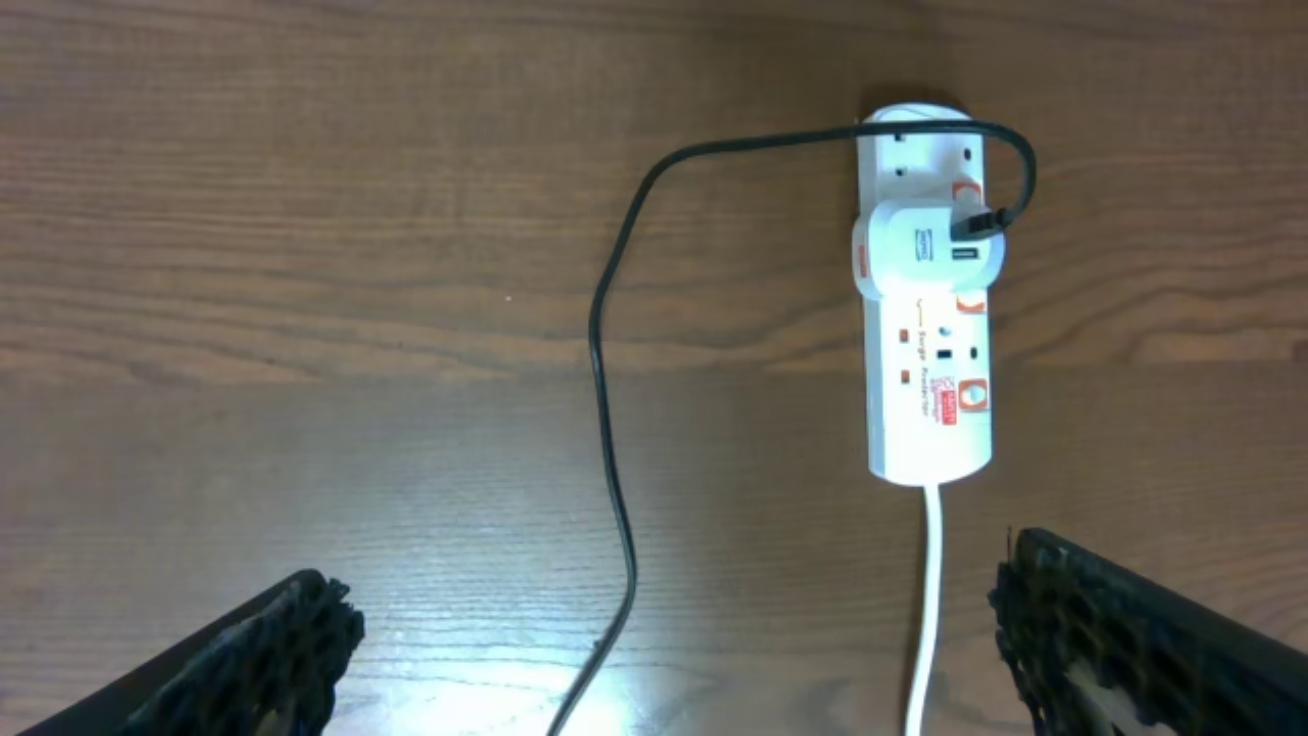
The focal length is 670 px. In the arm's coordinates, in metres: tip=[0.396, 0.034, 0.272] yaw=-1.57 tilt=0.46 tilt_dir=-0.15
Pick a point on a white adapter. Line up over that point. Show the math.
White adapter: pixel (924, 274)
Spot straight below the gripper: (614, 441)
Gap right in the picture ≈ 0.151 m
Gap up in the picture ≈ 0.087 m
Picture right, in the arm's axes = (cos(yaw), sin(yaw)) = (cos(-1.57), sin(-1.57)) = (0.001, -1.000)
Picture up, in the arm's axes = (-sin(yaw), cos(yaw)) = (1.000, 0.001)
Move = gap right × picture right + gap up × picture up = 0.151 × (0.001, -1.000) + 0.087 × (1.000, 0.001) = (0.087, -0.151) m
Goal = tip + move = (0.396, 0.034) + (0.087, -0.151) = (0.483, -0.117) m
Distance to move = √(0.087² + (-0.151)²) = 0.174 m
Already lined up (within 0.02 m)? 0.174 ≥ 0.02, so no
